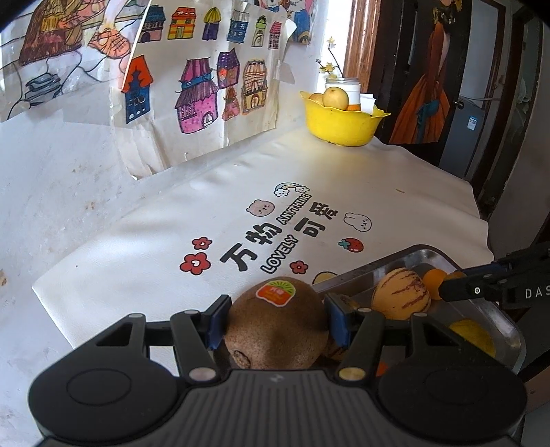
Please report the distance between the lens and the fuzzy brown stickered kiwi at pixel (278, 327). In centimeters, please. 11.5 centimeters
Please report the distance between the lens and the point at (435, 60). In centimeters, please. 75.6 centimeters
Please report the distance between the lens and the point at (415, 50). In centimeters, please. 66.3 centimeters
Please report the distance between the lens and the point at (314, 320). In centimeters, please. 12.4 centimeters
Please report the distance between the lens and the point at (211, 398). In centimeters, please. 4.8 centimeters
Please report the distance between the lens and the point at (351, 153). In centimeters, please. 52.9 centimeters
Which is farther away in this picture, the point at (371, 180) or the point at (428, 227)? The point at (371, 180)
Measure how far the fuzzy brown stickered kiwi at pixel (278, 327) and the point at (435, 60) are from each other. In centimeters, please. 125.9 centimeters
